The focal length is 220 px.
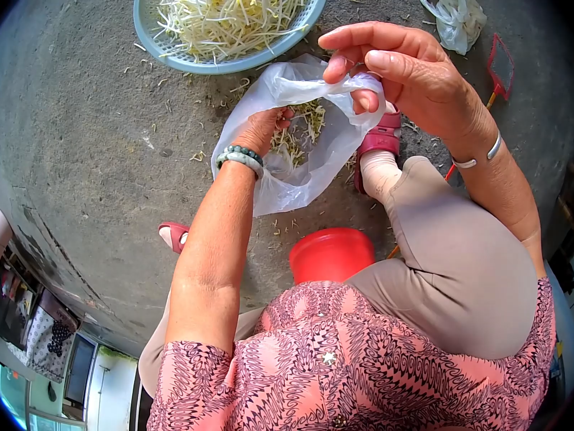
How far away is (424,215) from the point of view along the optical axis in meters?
0.216

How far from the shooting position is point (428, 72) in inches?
3.80

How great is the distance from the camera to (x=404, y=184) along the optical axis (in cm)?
30.2

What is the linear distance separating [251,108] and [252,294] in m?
0.729

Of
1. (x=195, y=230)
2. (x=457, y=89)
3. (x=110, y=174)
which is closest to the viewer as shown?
(x=457, y=89)

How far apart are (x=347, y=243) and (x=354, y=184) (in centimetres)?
15.4

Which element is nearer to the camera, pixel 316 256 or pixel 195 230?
pixel 195 230

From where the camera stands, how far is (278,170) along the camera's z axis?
0.453 m

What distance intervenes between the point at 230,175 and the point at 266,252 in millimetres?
406

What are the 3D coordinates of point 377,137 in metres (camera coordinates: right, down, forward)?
(0.170, -0.144, 0.371)

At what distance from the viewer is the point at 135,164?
1.473 feet

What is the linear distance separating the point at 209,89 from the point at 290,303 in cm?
40.7

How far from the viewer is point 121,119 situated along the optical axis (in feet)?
1.215

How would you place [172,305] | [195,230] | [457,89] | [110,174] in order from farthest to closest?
[110,174] > [195,230] > [172,305] > [457,89]

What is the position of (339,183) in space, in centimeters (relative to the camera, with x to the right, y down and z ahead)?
(12.2, -7.3, 50.0)

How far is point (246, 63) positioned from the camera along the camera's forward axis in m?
0.241

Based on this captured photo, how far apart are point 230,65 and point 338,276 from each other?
48.2cm

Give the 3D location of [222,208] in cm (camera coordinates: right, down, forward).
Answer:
(-7.6, -0.8, 25.3)

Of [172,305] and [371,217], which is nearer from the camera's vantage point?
[172,305]

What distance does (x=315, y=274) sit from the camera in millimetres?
524

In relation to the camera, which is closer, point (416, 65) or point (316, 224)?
point (416, 65)

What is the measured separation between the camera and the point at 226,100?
1.204ft

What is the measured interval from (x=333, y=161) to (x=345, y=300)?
19.8 cm
